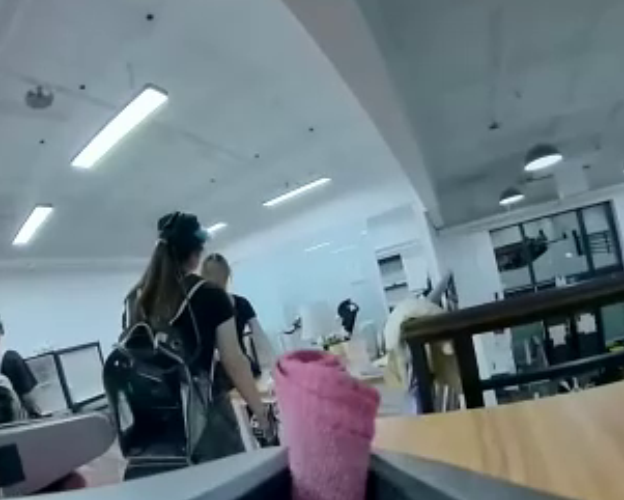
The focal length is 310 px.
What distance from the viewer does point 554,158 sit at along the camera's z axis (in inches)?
133.83

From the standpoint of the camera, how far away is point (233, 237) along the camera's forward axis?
668.7 centimetres

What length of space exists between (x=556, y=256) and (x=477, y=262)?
1.609m

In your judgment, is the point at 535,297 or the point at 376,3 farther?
the point at 376,3

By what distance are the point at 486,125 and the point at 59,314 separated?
753.5 centimetres

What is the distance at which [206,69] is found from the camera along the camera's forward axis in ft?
9.897

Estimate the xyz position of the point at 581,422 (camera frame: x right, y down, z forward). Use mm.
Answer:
(579, 353, 466)

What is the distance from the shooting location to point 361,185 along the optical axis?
19.304 ft

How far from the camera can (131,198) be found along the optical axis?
4939mm

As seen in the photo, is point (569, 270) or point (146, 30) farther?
point (569, 270)

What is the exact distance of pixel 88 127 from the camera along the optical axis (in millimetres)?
3153

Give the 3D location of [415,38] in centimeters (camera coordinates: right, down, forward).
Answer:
(100.6, -216.3, 279.4)

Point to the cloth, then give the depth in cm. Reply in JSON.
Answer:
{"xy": [324, 488], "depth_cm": 7.4}

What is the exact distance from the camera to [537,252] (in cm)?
535.3

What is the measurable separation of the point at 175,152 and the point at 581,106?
626.8cm

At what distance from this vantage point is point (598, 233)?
4.812m

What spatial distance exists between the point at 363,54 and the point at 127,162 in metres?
3.928

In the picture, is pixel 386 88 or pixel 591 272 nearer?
pixel 386 88
